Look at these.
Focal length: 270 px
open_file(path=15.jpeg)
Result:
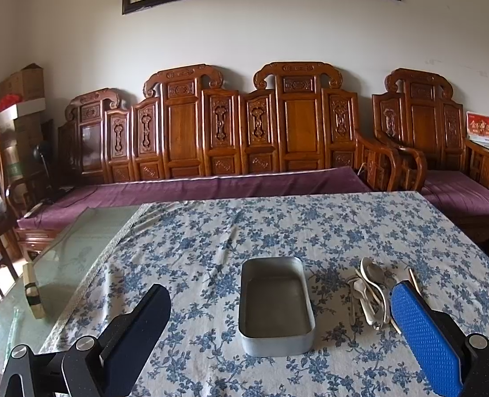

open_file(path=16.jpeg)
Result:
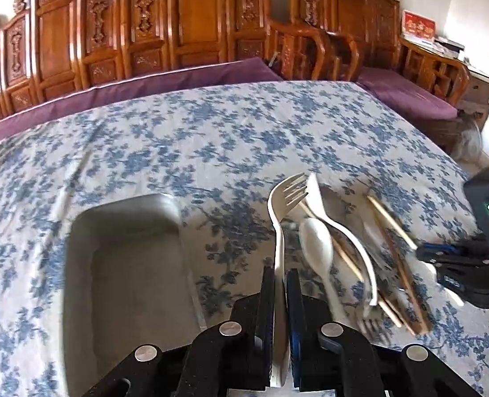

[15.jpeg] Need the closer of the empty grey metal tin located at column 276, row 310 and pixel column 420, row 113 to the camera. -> The empty grey metal tin located at column 276, row 310
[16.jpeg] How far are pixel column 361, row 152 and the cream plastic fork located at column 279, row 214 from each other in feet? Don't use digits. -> One foot
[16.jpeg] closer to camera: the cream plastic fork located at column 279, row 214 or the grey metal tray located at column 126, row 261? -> The cream plastic fork
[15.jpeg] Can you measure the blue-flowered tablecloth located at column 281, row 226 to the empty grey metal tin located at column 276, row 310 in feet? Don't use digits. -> One foot
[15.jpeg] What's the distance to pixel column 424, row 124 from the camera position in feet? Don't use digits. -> Five feet
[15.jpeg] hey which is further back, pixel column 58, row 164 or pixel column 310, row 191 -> Pixel column 58, row 164
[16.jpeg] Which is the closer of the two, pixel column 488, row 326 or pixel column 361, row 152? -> Pixel column 488, row 326
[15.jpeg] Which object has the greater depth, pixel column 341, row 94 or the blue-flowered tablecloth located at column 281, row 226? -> Pixel column 341, row 94
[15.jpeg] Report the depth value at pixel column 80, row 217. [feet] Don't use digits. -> Three feet
